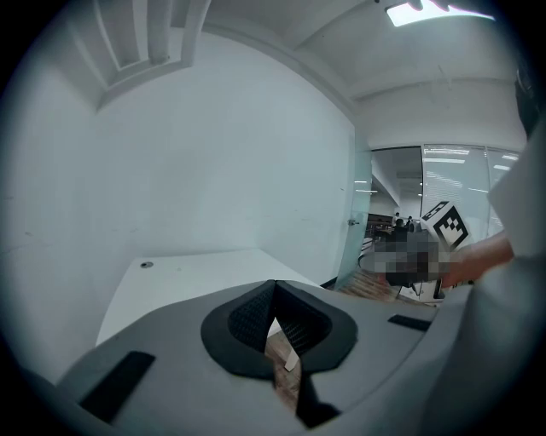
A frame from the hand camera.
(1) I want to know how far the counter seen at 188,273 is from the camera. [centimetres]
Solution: 48.6
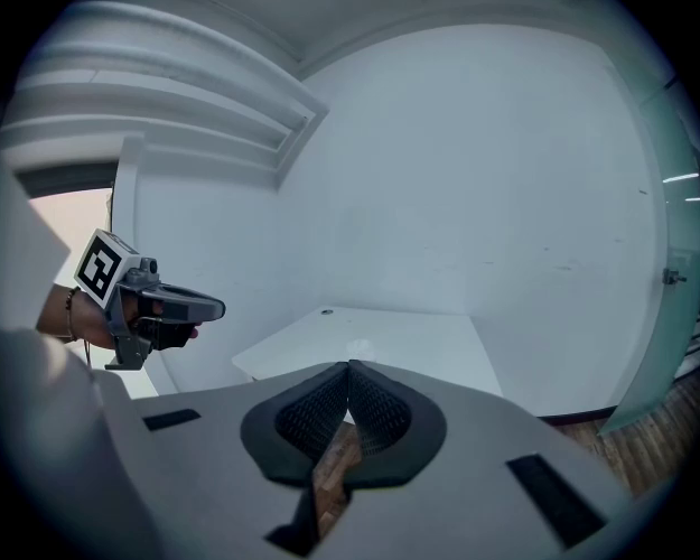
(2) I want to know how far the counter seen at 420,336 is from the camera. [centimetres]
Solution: 58.2
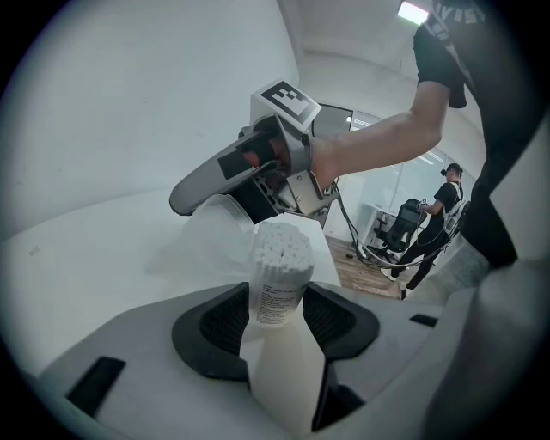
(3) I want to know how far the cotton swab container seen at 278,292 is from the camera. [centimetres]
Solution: 9.4
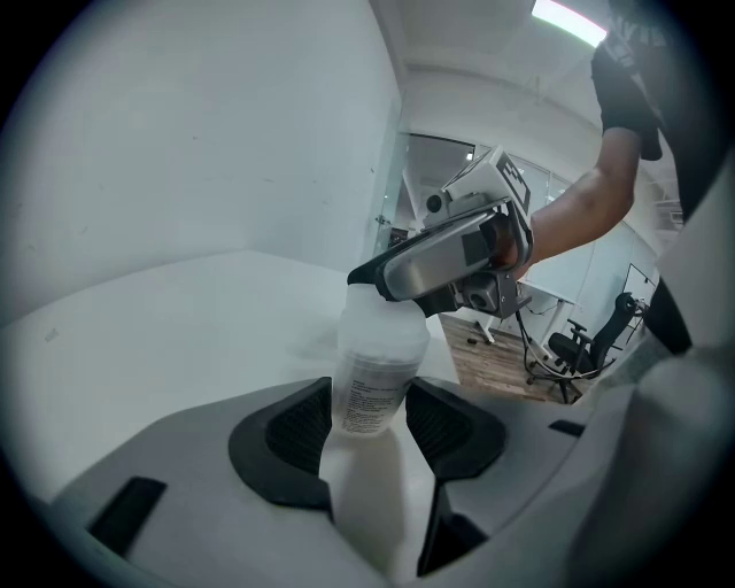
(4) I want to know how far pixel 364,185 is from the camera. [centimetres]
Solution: 123.2
